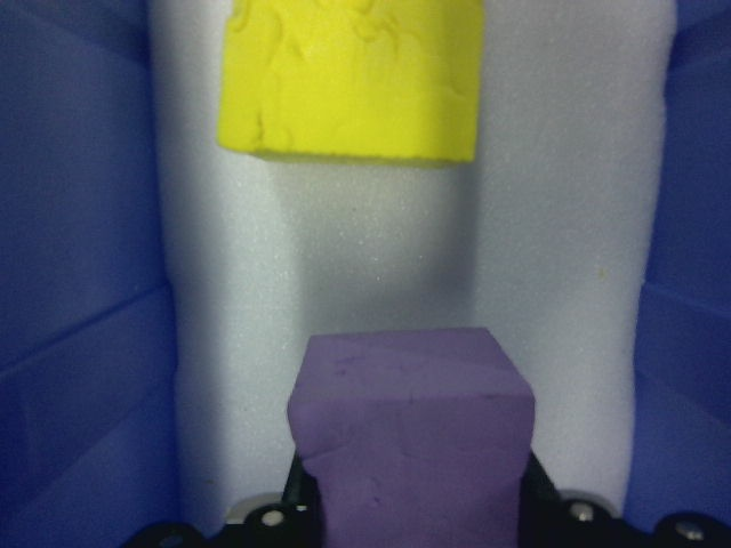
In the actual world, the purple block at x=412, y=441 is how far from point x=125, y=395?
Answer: 0.090 metres
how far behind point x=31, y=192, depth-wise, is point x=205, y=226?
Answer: 0.063 metres
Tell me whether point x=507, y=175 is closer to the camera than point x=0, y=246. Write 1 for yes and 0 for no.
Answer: 0
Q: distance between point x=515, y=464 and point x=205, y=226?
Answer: 0.126 metres
